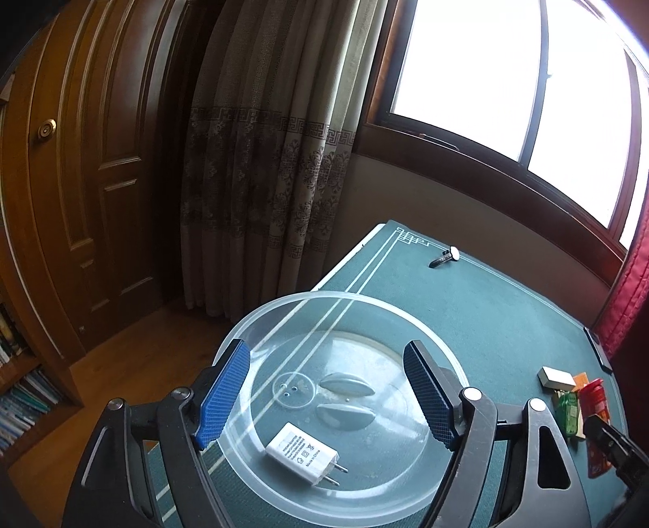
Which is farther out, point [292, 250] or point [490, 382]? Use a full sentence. Comparing point [490, 382] and point [292, 250], the more distant object is point [292, 250].
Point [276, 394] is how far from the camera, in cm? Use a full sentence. The camera is separated from point [276, 394] by 19 centimetres.
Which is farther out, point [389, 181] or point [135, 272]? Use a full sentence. Between point [389, 181] and point [135, 272], the object deeper in the scene is point [135, 272].
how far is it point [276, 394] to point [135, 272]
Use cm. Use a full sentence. The 3D distance between point [276, 394] and point [135, 272] comes to 106 centimetres.
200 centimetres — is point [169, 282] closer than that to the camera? Yes
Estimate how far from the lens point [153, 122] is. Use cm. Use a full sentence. From where the picture was taken, point [153, 122] is about 64 centimetres away.
